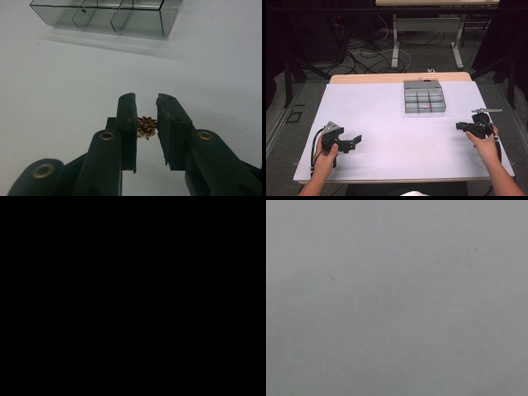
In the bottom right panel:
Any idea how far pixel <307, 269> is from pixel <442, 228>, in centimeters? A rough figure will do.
6cm.
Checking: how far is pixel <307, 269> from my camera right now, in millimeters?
163mm.
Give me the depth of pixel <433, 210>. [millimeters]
189mm.
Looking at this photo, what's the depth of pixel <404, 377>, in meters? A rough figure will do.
0.15m.
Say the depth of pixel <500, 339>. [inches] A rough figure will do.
6in.
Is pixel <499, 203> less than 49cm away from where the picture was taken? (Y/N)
Y.
